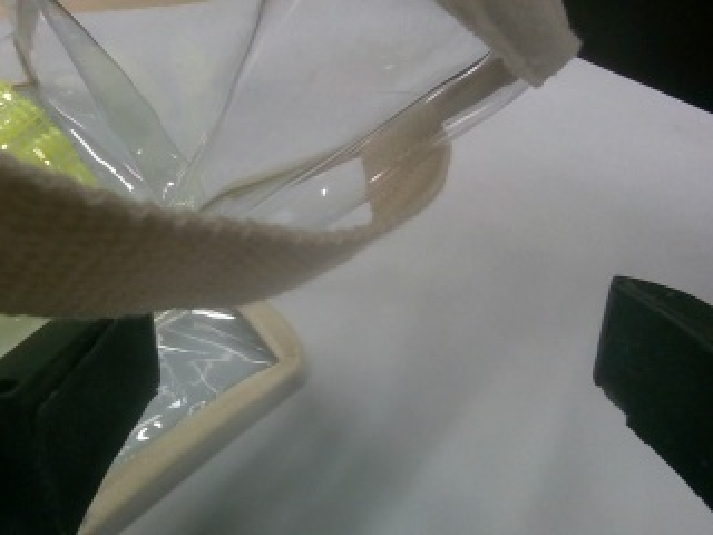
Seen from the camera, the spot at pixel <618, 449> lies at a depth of 192 mm.
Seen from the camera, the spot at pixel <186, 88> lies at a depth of 309 mm.
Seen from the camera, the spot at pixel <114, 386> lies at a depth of 74 mm.
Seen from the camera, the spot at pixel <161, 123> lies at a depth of 274 mm.
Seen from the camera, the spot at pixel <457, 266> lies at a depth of 245 mm.
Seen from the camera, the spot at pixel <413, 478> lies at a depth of 162 mm.
